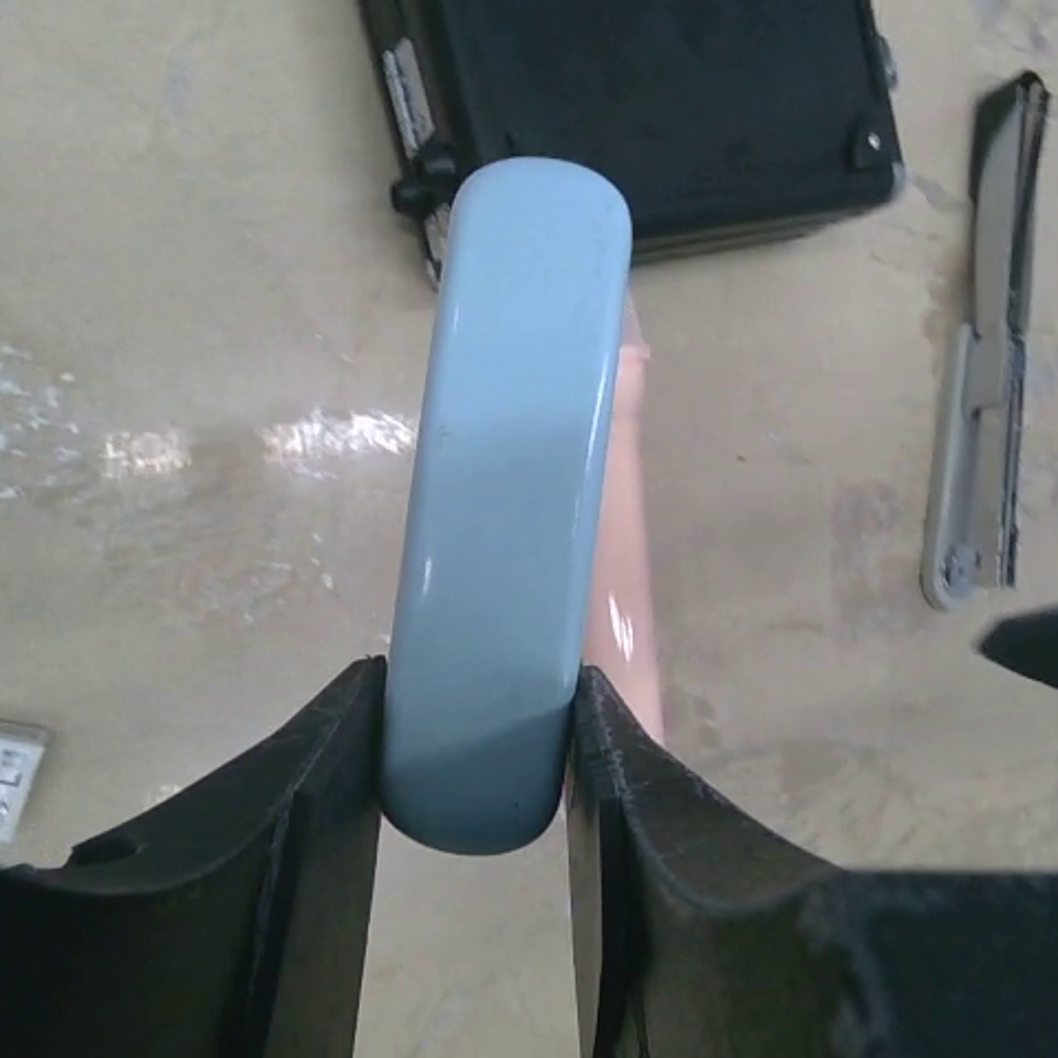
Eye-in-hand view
Q: How wide should I open the fingers to get around the pale blue stapler?
A: roughly 0.03m
Q: What size is the pale blue stapler along its longest edge?
A: Maybe 0.10m.
Q: Measure how far the pale blue stapler at (505, 441) and the thin metal strip at (984, 397) are from each other.
A: I get 0.41m.
Q: Can you tell how far the pale blue stapler is from the camera?
A: Roughly 0.12m from the viewpoint.
